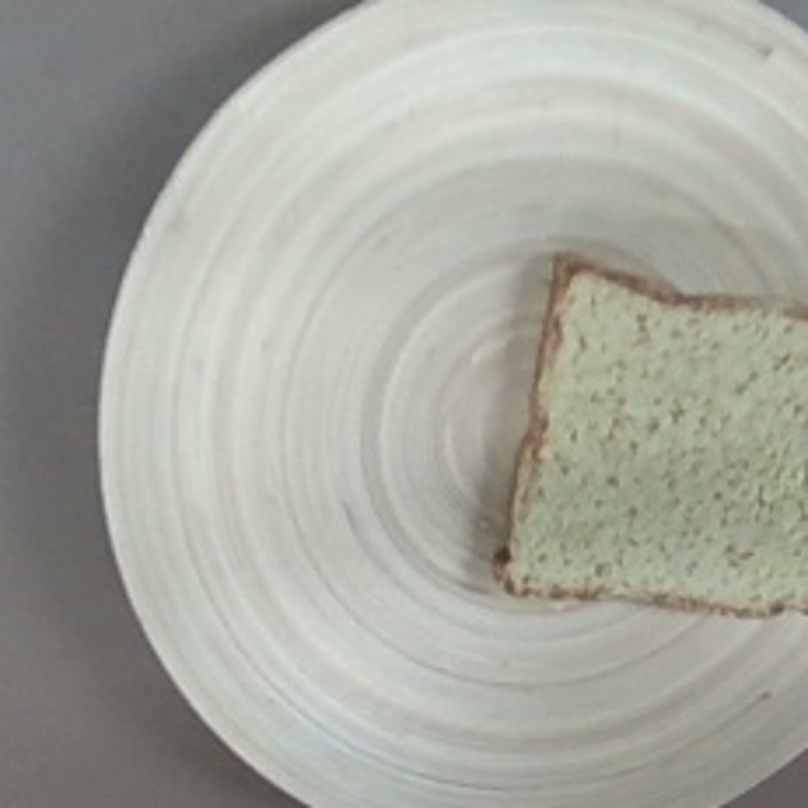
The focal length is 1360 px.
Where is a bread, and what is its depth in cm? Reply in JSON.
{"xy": [725, 445], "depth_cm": 47.1}
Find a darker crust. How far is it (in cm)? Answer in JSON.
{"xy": [571, 264], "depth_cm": 44.9}
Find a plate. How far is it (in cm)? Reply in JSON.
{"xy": [330, 306], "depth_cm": 44.1}
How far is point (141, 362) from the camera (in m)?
0.408
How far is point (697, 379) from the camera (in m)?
0.464
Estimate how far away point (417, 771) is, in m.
0.487
